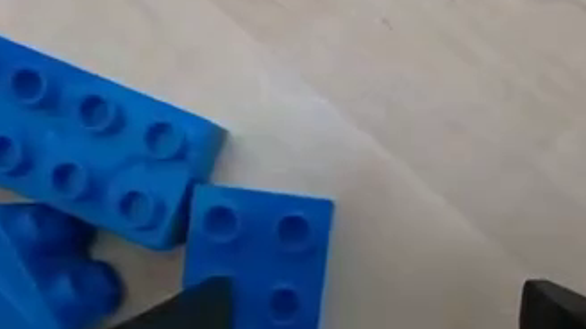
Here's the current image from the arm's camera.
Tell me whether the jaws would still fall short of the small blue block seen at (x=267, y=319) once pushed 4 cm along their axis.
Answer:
no
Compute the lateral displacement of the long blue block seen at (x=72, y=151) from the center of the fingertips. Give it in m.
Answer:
0.071 m left
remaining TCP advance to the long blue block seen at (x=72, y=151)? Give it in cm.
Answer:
3.2 cm
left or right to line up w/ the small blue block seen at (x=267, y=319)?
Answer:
left
